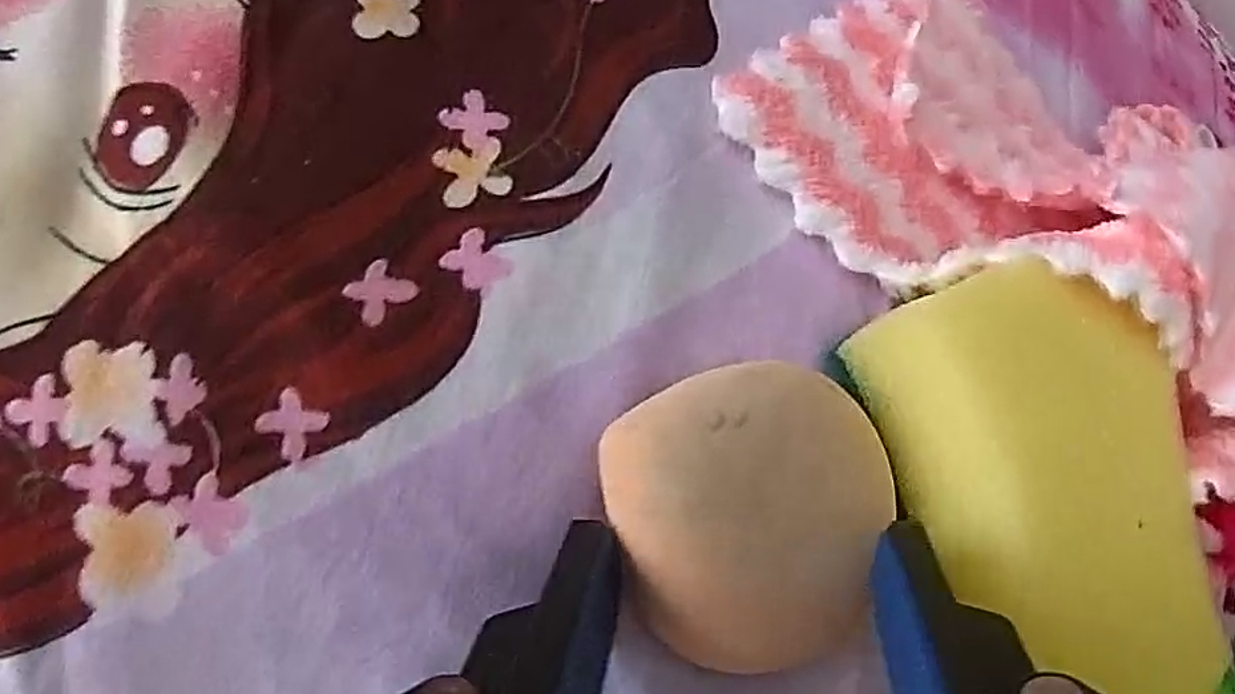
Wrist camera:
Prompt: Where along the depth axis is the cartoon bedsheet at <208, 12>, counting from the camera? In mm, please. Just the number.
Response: 107

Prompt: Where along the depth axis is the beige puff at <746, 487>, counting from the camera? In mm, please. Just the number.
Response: 118

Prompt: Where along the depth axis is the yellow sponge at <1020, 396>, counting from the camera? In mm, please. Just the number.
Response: 128

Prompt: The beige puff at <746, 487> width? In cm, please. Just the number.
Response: 4.3

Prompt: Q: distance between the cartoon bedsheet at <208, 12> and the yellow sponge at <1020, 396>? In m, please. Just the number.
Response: 0.149

